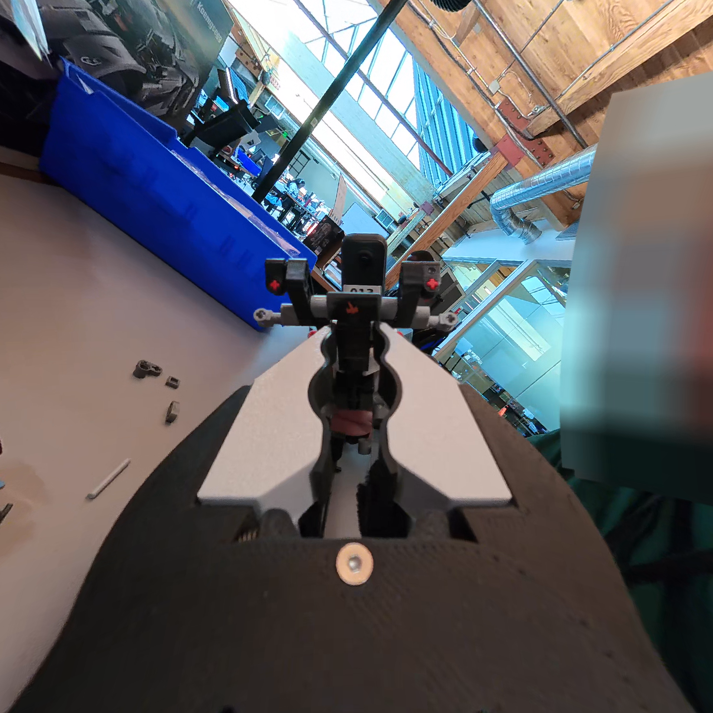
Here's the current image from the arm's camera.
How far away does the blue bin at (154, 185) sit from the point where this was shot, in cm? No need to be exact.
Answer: 31 centimeters
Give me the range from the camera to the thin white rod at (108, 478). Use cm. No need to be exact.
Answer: 14 centimeters
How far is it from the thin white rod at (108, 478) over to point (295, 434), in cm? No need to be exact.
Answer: 13 centimeters
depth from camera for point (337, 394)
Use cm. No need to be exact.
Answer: 19 centimeters
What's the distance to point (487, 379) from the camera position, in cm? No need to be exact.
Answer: 430 centimeters
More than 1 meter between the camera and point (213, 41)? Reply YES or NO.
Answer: NO
